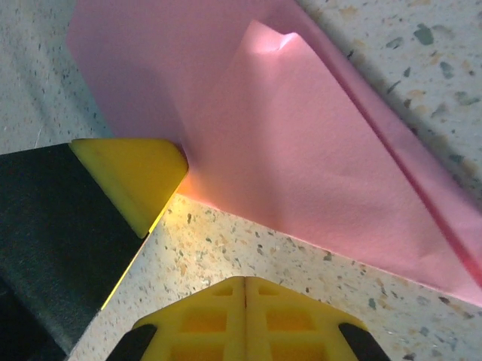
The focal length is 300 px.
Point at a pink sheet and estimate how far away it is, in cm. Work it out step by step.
Pixel: (295, 148)
Endpoints: (254, 220), (325, 36)
Apparent span = √((325 − 254)² + (220 − 36)²) = 197 px
Physical span ≈ 6.0 cm
Distance from the camera = focal length × physical span ÷ apparent span = 300 × 6.0 ÷ 197 = 9.1 cm
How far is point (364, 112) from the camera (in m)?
0.075
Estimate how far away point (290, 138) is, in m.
0.089
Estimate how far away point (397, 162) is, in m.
0.073
